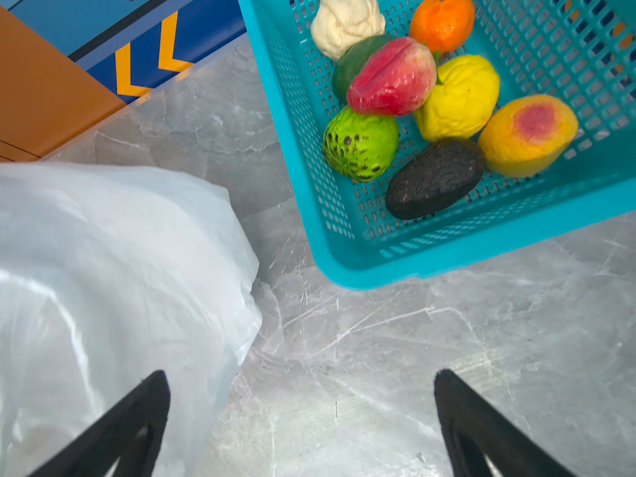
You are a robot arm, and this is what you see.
Estimate depth: point column 598, row 168.
Answer:
I'd say 9.1in.
What's the distance to point column 128, row 137 from the camera position?
Answer:
Estimated at 16.0in.
Measure point column 543, row 247 to point column 532, row 80, straight line.
Answer:
They're about 5.9in apart.
In this picture, how far from the camera is point column 356, row 80?
Answer:
Estimated at 9.0in.
Out of point column 532, row 80 and point column 603, row 30, which is closer in?
Answer:
Point column 603, row 30.
How far is point column 543, row 247 from where the picture was taken?
Answer:
It's about 10.2in away.
